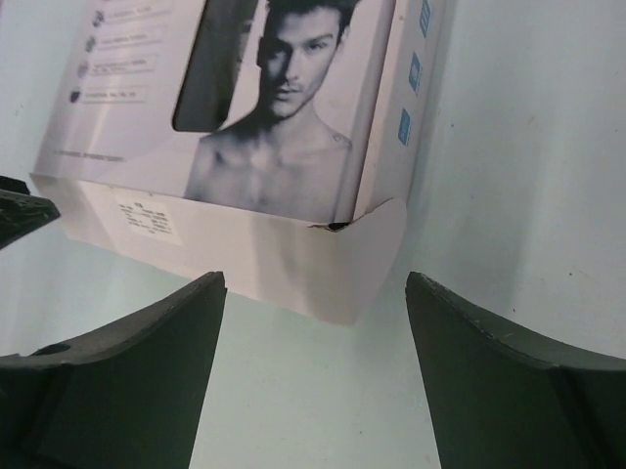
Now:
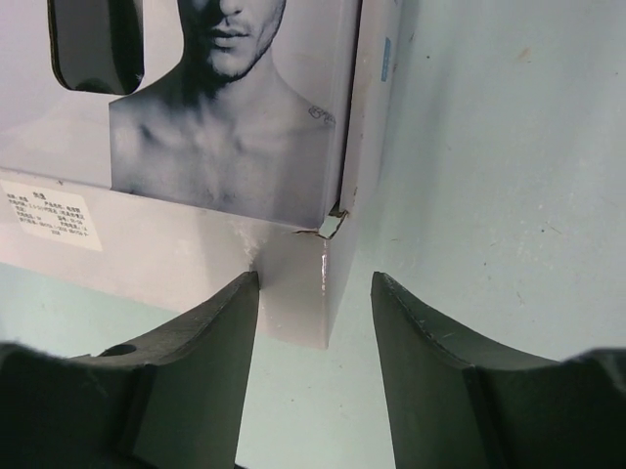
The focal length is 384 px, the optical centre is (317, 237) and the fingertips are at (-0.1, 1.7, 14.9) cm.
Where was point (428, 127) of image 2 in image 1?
[453, 179]
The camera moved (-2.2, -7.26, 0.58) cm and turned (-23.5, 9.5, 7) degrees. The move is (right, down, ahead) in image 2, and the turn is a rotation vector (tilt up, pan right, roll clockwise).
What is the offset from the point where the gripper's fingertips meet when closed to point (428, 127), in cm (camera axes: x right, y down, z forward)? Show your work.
Same point in image 1: (453, 179)
Lens distortion: small
Corrected for the turn = (453, 179) rotated by (23.5, -9.5, -7) degrees = (381, -12)
Parallax in y = -12 - 127 = -139 px
Pixels from centre = -12 - 237 = -249 px
Depth = (focal length * move down - pixels from centre * move ahead) / parallax = (384 * (-7.26) - (-249) * 0.58) / (-139) = (-2787.84 - (-144.42)) / (-139) = -2643.42 / (-139) = 19.0 cm
Right of the camera = (x - centre x) * depth / focal length = (428 - 317) * 19.0 / 384 = 5.5 cm
Down from the camera = (y - centre y) * depth / focal length = (127 - 237) * 19.0 / 384 = -5.4 cm
Offset = (right, down, depth) - fingertips = (5.5, -5.4, 19.0) - (-0.1, 1.7, 14.9) = (5.6, -7.1, 4.1) cm
Would closing now pinch that exact spot? no
